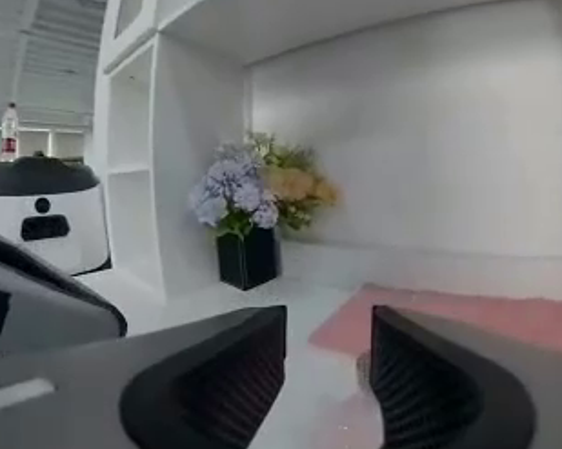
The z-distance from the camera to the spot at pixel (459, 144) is 35.1 cm.
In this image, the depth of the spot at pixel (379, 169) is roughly 44.5 cm.
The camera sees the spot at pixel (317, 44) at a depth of 47.7 cm.
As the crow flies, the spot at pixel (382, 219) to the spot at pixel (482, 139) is 21.3 cm.
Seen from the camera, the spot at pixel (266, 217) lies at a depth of 43.0 cm.
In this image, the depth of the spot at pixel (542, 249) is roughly 29.6 cm.
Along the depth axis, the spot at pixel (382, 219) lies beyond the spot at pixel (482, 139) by 12.9 cm.
